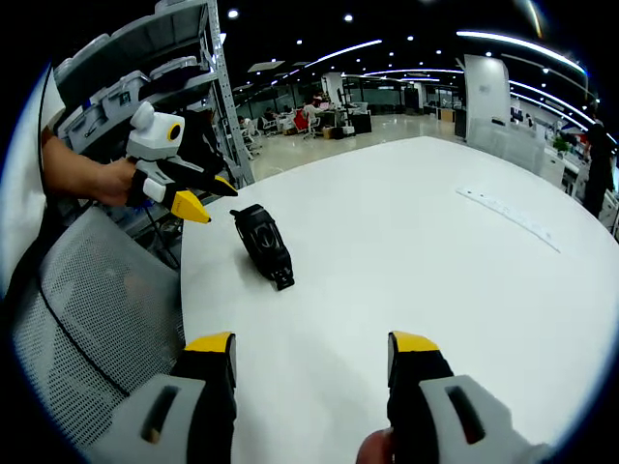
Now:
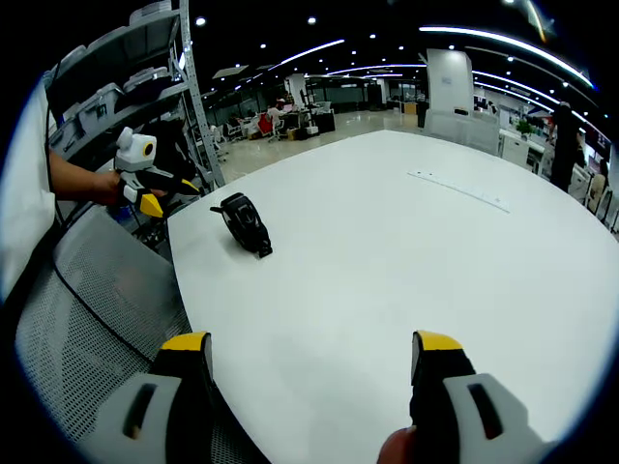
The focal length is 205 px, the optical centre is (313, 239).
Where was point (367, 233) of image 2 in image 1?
[412, 272]
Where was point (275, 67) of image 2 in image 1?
[311, 64]
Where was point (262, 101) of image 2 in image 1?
[298, 98]
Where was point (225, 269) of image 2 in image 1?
[236, 297]
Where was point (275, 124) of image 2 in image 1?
[311, 121]
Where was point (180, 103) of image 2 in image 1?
[210, 94]
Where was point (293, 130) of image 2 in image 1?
[329, 128]
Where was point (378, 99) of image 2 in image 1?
[415, 103]
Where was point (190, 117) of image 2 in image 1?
[220, 108]
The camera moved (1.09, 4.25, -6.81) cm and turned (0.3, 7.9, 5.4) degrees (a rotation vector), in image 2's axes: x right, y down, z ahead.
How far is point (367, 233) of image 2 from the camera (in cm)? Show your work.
In image 1: (412, 272)
Lens distortion: too large to triangulate
Depth ≈ 32.1 cm
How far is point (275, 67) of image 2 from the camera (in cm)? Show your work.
In image 1: (311, 64)
Lens distortion: too large to triangulate
Depth ≈ 437.7 cm
